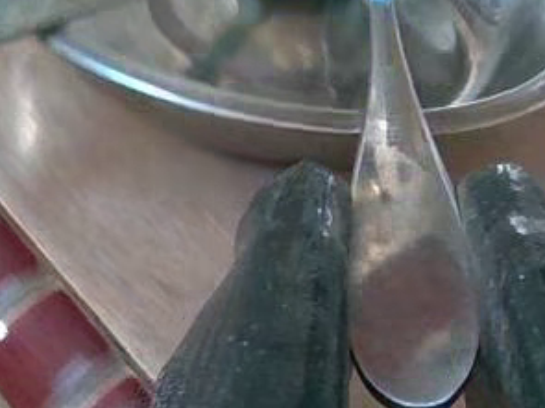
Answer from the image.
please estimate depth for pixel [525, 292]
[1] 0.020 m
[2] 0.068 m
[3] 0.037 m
2
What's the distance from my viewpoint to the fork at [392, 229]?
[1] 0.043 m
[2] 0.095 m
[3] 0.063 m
2
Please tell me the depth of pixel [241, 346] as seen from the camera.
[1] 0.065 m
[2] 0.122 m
1
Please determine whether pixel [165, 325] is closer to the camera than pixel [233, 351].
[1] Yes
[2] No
2
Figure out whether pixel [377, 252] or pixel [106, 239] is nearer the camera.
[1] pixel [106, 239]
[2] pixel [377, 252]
2
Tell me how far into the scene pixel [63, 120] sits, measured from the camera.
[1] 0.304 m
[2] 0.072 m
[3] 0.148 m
3
